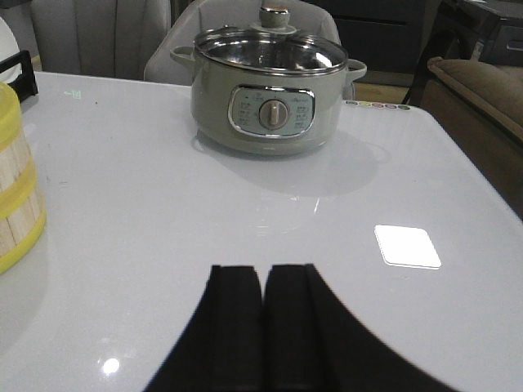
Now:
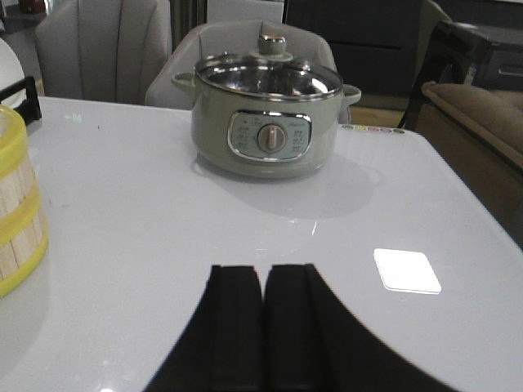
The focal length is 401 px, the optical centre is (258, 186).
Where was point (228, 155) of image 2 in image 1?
[229, 131]
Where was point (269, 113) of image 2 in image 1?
[271, 88]
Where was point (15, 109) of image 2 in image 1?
[10, 84]
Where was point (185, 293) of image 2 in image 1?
[186, 271]
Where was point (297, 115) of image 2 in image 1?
[300, 90]
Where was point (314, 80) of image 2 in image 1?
[317, 54]
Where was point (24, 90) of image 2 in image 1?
[19, 64]
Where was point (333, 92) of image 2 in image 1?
[337, 67]
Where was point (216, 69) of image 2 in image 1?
[216, 43]
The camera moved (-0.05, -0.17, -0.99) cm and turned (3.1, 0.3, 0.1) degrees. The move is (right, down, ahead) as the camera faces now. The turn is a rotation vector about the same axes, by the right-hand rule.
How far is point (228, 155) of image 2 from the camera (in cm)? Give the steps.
In image 1: (229, 131)
Lens distortion: small
Corrected for the turn = (229, 131) rotated by (-3.1, -0.3, -0.1) degrees = (227, 153)
Parallax in y = 153 - 155 = -2 px, too small to triangulate
Depth by eye: about 59.7 cm
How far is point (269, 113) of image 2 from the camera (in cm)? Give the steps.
In image 1: (271, 88)
Lens distortion: small
Corrected for the turn = (271, 88) rotated by (-3.1, -0.3, -0.1) degrees = (269, 111)
Parallax in y = 111 - 113 = -2 px, too small to triangulate
Depth by eye: about 55.5 cm
